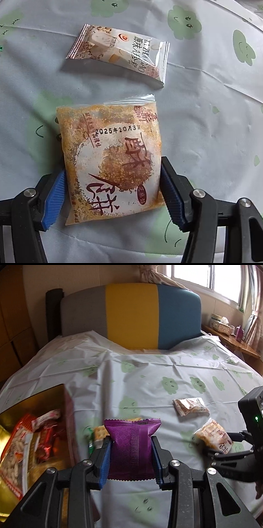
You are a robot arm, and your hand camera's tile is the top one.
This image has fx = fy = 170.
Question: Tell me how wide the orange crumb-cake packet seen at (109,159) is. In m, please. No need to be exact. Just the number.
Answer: 0.06

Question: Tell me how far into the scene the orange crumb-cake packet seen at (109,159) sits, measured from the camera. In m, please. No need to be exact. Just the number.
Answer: 0.10

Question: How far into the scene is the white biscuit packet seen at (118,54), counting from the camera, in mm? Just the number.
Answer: 137

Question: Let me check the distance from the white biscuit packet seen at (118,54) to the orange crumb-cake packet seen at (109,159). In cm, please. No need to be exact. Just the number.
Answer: 9

